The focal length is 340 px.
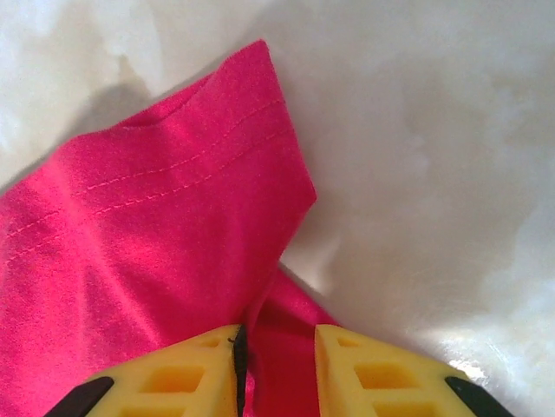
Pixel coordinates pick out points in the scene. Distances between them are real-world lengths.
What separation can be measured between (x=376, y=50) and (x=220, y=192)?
0.169 feet

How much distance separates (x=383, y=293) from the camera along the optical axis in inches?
3.73

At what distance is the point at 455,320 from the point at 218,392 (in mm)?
68

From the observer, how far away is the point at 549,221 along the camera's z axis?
82 mm

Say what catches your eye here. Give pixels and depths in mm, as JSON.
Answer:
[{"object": "pink cloth", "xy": [157, 234], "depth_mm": 94}]

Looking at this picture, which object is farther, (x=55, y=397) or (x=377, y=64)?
(x=55, y=397)

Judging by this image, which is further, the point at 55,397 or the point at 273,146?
the point at 55,397

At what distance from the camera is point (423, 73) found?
0.260ft

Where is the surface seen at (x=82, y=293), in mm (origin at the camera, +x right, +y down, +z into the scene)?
(-60, 25, 105)

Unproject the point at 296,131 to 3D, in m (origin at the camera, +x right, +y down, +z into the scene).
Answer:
(0.005, -0.021, 0.089)

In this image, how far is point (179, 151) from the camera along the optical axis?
0.091 meters

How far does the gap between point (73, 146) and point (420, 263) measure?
0.324ft

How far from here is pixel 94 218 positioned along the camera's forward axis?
9.4 cm

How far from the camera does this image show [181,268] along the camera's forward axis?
95 millimetres

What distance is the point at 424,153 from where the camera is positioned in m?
0.084

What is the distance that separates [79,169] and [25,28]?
45 mm

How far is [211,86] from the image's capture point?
3.43 inches
